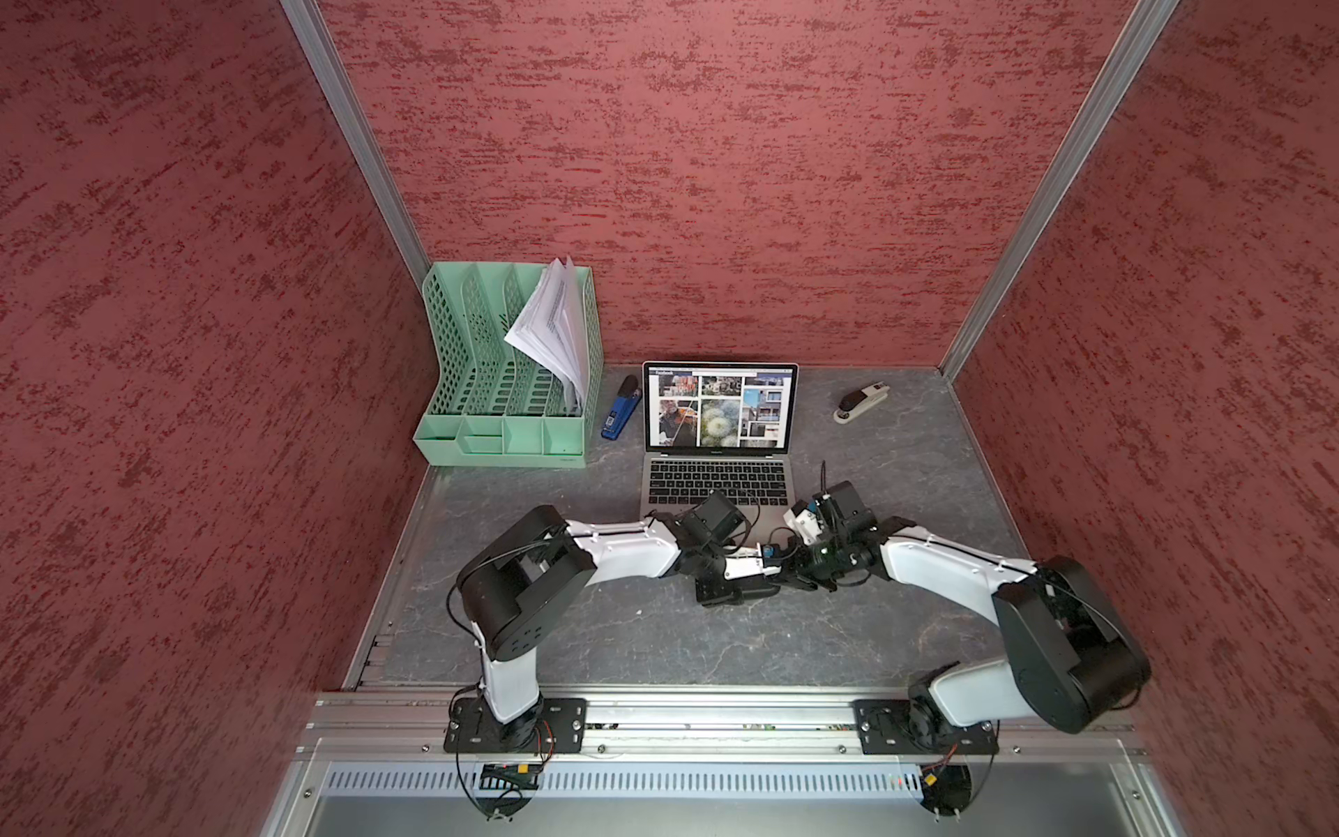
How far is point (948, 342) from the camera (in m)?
1.212
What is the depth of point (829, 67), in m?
0.771
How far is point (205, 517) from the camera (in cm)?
59.2
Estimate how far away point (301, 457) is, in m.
0.738
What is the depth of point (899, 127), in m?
0.842
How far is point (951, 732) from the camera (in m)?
0.637
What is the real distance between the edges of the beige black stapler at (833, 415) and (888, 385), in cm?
15.2
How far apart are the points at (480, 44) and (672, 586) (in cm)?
91.2
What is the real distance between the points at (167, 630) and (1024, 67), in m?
1.350
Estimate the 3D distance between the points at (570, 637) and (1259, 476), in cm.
94.7
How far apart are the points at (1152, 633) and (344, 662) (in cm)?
125.7
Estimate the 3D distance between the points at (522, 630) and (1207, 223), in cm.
95.8
